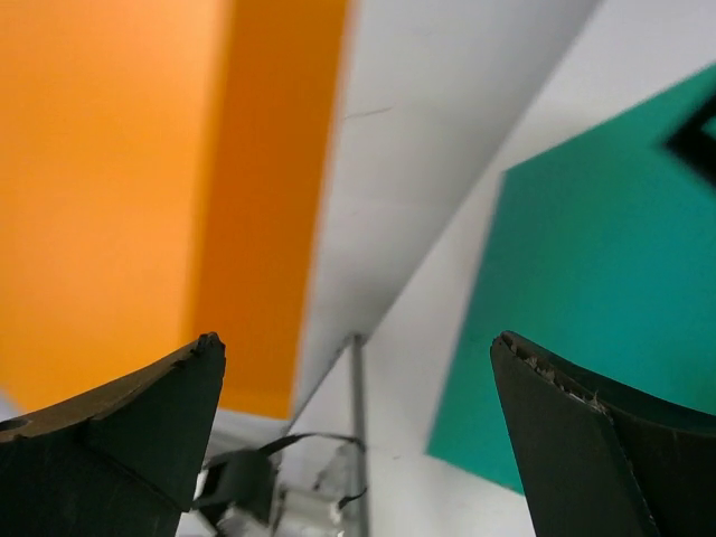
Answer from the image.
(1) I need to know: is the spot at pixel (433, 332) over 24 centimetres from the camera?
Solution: Yes
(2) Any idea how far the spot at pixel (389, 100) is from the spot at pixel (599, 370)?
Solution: I get 47.0 centimetres.
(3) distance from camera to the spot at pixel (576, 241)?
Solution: Around 34.3 centimetres.
